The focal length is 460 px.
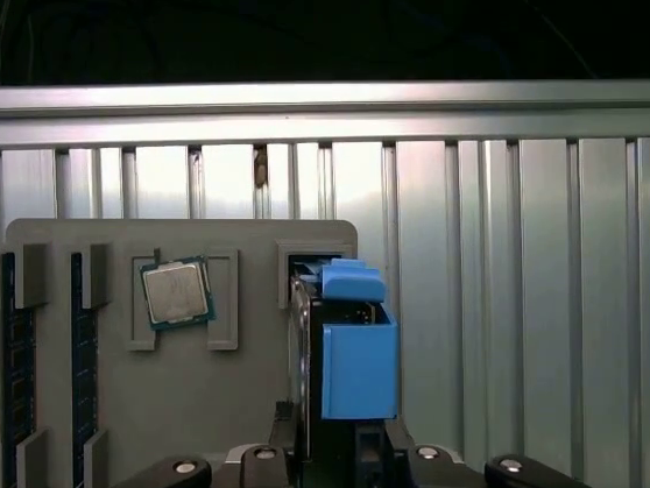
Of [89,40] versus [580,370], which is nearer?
[580,370]

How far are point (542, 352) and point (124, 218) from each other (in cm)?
27.4

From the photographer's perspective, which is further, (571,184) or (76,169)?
(571,184)

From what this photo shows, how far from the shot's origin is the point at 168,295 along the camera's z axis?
0.26 m

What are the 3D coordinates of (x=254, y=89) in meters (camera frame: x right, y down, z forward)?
(-0.043, -0.095, 0.281)

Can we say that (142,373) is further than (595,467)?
No

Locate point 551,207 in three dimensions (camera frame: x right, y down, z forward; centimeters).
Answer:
(14.5, -2.3, 29.7)

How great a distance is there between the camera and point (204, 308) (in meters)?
0.26

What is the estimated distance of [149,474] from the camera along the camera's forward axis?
0.323 ft

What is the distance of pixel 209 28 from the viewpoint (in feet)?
3.41

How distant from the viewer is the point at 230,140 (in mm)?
280

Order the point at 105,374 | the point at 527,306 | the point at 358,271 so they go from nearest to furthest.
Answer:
the point at 358,271 < the point at 105,374 < the point at 527,306

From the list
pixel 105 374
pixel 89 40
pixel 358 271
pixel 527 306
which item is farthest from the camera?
pixel 89 40

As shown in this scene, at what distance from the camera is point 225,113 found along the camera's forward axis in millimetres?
282

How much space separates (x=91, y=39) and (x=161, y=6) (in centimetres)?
17.5

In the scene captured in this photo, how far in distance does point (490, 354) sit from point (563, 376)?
5.1cm

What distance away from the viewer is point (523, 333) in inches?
11.68

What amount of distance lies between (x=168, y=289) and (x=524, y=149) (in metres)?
0.23

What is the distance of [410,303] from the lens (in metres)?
0.29

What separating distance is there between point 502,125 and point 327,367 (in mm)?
232

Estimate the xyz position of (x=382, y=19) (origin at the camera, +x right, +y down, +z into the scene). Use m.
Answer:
(0.133, -0.521, 1.064)

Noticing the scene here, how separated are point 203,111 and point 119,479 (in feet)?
0.75

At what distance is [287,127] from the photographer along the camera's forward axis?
0.28 m
